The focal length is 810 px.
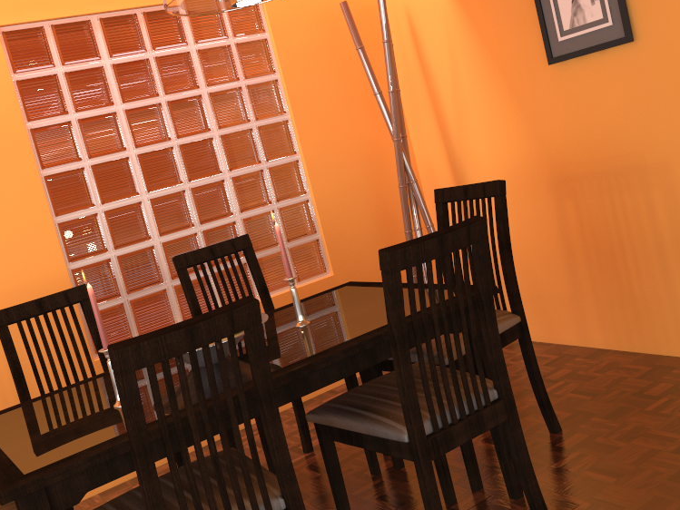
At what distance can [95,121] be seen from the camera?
2977 mm

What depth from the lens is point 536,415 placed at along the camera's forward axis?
2.68 meters

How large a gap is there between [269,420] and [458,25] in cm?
226

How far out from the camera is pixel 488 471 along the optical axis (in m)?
2.36

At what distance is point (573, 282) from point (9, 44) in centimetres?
229

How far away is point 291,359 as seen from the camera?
1851 millimetres

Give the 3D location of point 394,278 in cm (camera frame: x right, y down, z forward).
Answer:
(11, 5, 164)

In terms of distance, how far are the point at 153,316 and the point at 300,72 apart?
1211 millimetres

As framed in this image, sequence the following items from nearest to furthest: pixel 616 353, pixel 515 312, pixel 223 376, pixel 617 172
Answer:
pixel 223 376
pixel 515 312
pixel 617 172
pixel 616 353

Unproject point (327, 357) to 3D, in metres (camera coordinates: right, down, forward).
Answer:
(-0.03, 0.23, 1.81)

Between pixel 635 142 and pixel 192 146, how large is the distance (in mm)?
1649

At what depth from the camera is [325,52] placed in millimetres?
3503

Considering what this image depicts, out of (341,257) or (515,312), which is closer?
(515,312)

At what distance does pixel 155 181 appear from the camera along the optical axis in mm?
3099

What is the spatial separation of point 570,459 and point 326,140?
5.76 ft

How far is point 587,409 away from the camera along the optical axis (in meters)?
2.63

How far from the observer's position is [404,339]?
168cm

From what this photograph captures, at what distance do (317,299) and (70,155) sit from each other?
1143 millimetres

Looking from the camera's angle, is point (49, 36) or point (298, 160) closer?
point (49, 36)

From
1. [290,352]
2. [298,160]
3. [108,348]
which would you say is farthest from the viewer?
[298,160]

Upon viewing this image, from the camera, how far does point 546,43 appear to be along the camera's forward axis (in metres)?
2.92

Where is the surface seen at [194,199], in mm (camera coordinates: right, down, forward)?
(-578, -222, 3180)
